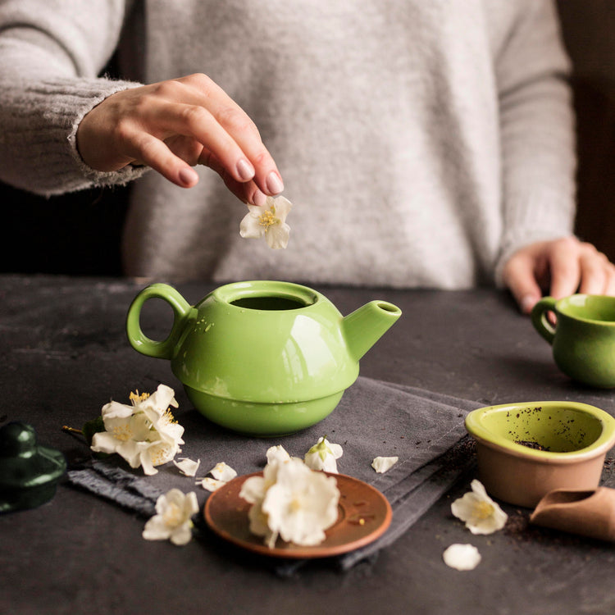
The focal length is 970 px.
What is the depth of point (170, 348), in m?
0.758
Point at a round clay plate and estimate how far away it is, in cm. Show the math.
Position in the image: (339, 536)
Endpoints: (207, 520), (390, 520)
Size in the image = 390 - 207 = 183 px
Physical size ~ 11.5 cm
Depth = focal length * physical size / size in the image = 970 * 11.5 / 183 = 61.0 cm
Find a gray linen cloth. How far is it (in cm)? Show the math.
Position in the image: (350, 429)
Endpoints: (68, 478), (468, 442)
Size in the image = sqrt((468 - 68)**2 + (478 - 442)**2) = 402 px
Physical size ~ 29.5 cm
Depth = focal length * physical size / size in the image = 970 * 29.5 / 402 = 71.2 cm
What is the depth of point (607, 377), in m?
0.835
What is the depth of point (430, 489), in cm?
66.3
